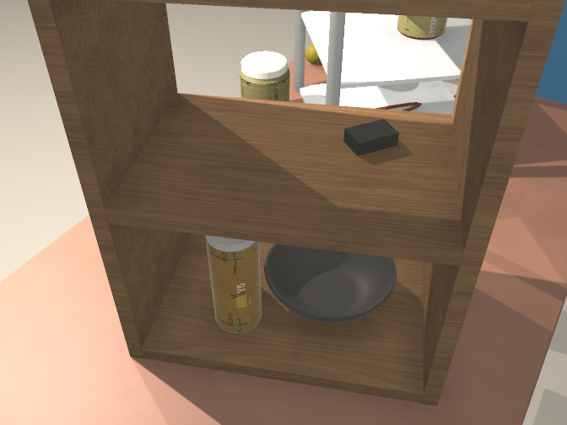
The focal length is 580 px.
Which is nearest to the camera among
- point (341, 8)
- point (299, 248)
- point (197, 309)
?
point (341, 8)

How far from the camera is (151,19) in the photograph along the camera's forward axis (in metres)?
0.553

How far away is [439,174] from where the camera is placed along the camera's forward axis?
53.4 cm

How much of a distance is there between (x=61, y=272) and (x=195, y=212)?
33.1 centimetres

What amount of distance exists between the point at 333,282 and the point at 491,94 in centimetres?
33.6

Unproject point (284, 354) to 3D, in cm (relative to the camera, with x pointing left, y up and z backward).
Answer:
(-0.1, -15.2, -62.2)

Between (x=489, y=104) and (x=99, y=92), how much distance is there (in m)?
0.299

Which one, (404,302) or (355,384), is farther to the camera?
(404,302)

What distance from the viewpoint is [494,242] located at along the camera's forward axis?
78.0cm

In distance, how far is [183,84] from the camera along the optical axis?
110.54 inches

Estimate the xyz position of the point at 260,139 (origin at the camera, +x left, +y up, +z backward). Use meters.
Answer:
(0.023, 0.073, -0.578)

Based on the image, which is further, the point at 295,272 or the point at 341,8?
the point at 295,272

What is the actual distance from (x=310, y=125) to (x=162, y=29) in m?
0.178

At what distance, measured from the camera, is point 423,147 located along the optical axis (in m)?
0.566

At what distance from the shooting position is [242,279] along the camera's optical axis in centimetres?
58.5

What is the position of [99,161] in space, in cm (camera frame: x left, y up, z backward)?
(15.2, 4.2, -47.7)

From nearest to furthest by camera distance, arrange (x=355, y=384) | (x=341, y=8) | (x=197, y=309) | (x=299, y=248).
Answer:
(x=341, y=8) < (x=355, y=384) < (x=197, y=309) < (x=299, y=248)

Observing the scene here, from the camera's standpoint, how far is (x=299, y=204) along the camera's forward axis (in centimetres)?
50.1

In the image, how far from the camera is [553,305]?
27.49 inches

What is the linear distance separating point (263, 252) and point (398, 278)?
170 mm

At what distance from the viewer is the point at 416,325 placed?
0.654 meters

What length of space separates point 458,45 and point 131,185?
0.591 m
